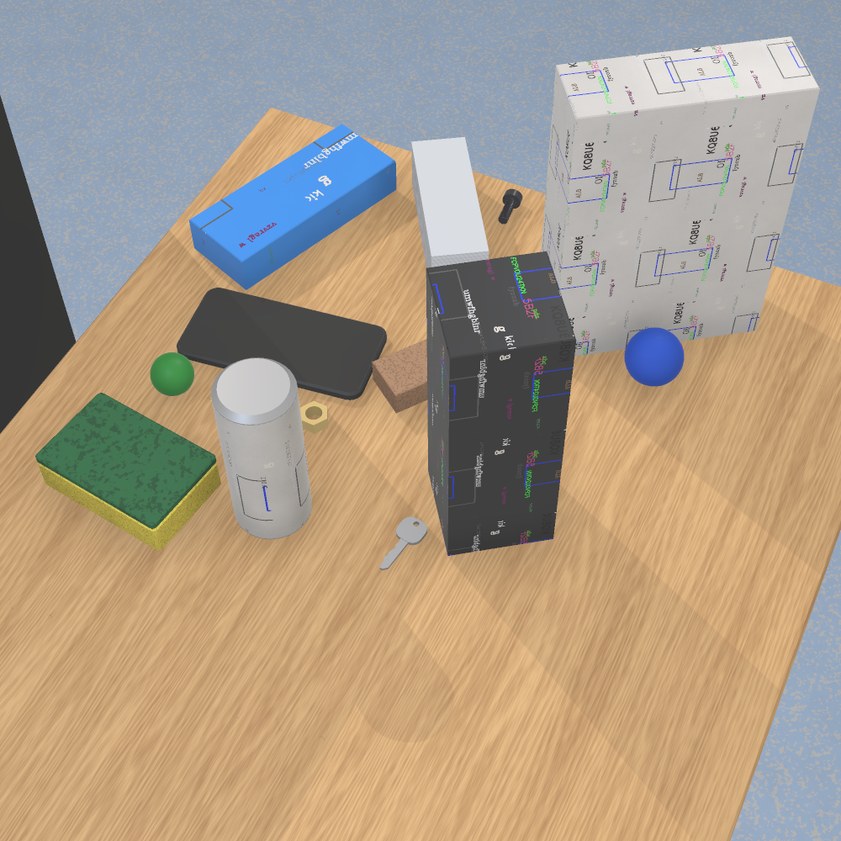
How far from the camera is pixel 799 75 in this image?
2.932ft

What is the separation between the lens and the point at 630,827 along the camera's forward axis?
83.0 centimetres

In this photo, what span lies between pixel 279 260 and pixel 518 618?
361 mm

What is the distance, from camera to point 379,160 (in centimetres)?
114.0

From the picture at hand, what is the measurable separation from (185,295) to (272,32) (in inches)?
72.36

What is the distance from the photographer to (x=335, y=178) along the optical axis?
1128mm

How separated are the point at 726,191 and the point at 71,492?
486mm

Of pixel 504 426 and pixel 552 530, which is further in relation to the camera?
pixel 552 530

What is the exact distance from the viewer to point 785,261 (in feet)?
7.876

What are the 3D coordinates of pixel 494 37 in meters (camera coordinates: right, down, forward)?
(0.147, -0.754, 2.785)

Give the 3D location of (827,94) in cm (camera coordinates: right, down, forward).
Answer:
(76.8, -61.4, 266.8)

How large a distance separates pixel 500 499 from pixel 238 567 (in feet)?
0.601

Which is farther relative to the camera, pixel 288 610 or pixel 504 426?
pixel 288 610

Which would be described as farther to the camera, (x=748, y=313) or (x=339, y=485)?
(x=748, y=313)

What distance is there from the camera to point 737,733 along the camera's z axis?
34.08 inches

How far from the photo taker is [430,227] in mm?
1073

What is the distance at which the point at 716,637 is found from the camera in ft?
2.974
